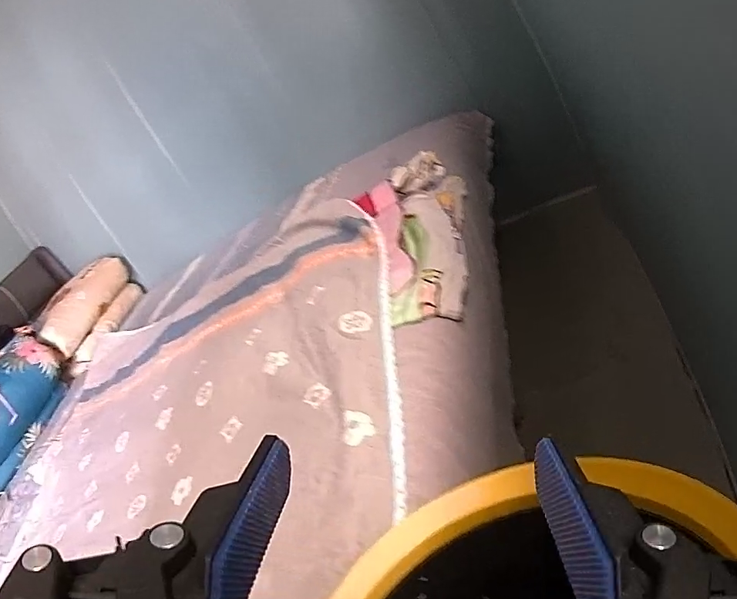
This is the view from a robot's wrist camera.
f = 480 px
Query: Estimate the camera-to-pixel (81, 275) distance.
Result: 203cm
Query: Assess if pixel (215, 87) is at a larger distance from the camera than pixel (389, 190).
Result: yes
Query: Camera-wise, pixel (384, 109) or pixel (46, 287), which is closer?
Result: pixel (384, 109)
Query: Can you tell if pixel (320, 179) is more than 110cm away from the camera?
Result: yes
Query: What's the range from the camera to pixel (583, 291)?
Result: 117cm
